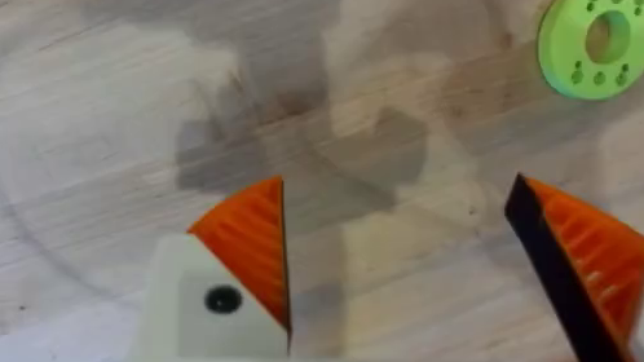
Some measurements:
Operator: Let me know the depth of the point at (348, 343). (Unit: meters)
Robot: 0.386 m.
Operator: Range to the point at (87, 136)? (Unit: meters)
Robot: 0.313 m.
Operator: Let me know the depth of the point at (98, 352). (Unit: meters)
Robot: 0.336 m.
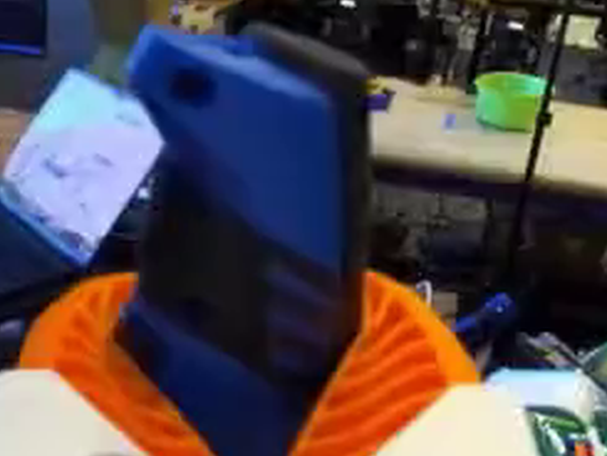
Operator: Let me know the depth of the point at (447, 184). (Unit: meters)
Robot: 2.224 m.
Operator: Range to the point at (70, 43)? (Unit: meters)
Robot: 2.643 m.
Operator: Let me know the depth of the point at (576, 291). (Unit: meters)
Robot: 2.456 m.
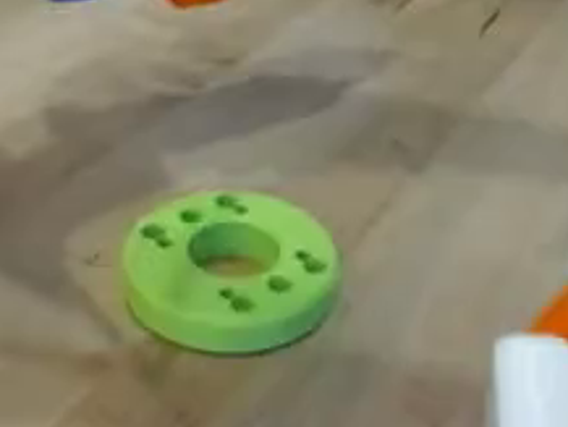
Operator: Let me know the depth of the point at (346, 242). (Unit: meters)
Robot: 0.456 m.
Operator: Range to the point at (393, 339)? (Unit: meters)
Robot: 0.404 m.
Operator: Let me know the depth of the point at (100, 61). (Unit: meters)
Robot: 0.578 m.
